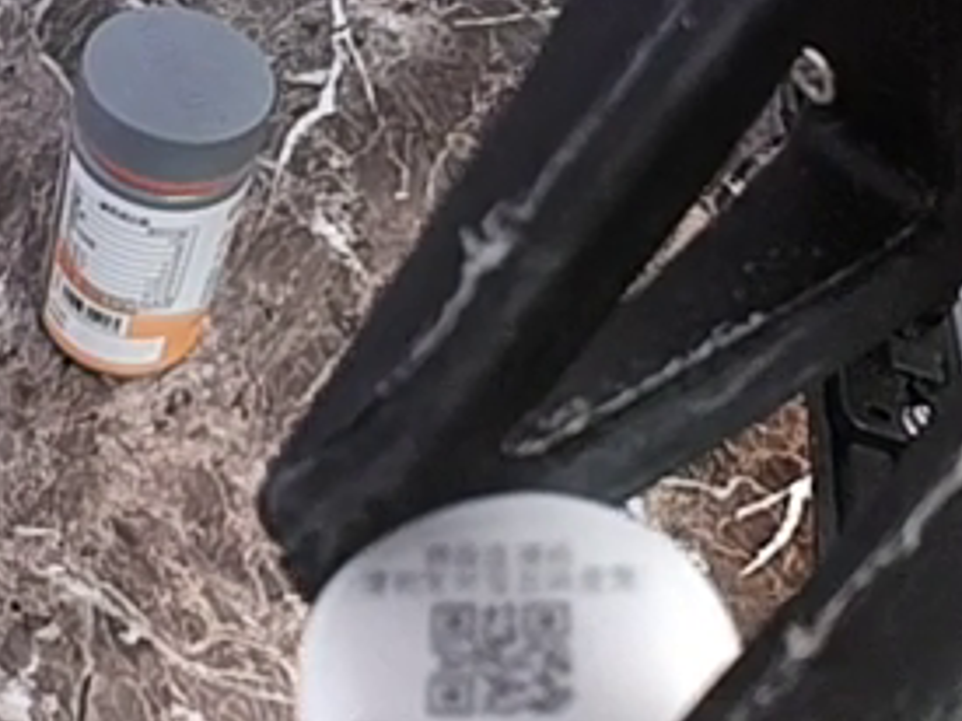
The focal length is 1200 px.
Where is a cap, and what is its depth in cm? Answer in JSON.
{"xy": [176, 92], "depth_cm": 29.7}
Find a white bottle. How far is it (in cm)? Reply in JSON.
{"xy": [501, 652], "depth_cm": 6.4}
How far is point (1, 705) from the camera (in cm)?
27.9
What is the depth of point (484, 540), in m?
0.070
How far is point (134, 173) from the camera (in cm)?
29.4
